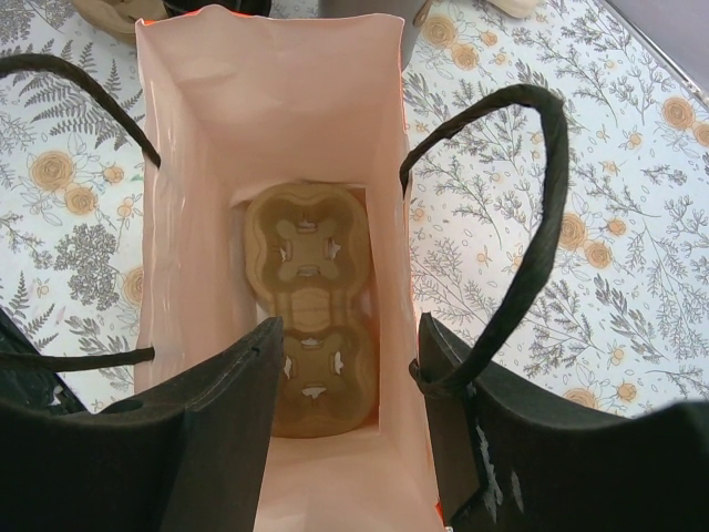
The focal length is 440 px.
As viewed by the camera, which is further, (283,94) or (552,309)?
(552,309)

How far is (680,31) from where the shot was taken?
1.635ft

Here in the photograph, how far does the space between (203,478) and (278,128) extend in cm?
20.5

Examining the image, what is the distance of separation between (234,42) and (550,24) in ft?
1.512

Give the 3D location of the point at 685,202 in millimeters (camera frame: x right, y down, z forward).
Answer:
(367, -76, 479)

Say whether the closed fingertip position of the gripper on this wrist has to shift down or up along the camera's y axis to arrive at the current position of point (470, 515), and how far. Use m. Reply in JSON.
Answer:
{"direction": "down", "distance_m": 0.029}

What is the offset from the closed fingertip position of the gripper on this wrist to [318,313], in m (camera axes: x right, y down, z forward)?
(-0.022, 0.008, 0.133)

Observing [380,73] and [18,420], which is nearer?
[18,420]

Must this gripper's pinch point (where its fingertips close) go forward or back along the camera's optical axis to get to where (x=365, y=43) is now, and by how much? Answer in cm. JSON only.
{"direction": "forward", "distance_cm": 2.8}

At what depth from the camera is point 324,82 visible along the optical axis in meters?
0.203

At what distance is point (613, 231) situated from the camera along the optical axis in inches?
18.32

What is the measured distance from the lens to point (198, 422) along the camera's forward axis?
0.070 metres

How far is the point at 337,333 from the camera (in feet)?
0.933

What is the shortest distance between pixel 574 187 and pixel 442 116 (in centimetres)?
16.2

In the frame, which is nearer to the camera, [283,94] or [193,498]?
[193,498]

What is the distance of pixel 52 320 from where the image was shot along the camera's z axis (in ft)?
1.309

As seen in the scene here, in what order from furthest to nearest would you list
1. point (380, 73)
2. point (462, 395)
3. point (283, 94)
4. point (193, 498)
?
1. point (283, 94)
2. point (380, 73)
3. point (462, 395)
4. point (193, 498)

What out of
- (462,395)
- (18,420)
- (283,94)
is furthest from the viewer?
(283,94)

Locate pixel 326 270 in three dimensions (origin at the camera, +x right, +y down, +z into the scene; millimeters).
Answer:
(-19, 0, 285)

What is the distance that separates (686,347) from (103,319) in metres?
0.587

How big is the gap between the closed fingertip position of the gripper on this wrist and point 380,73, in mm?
115

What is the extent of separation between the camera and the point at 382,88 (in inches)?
7.89

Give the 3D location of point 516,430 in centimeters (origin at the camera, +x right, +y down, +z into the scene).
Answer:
(2.3, 2.3, 6.1)

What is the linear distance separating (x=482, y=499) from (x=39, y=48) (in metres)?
0.562

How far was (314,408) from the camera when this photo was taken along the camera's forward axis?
283 mm

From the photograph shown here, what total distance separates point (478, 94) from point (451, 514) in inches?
18.27

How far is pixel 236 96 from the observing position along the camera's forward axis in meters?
0.213
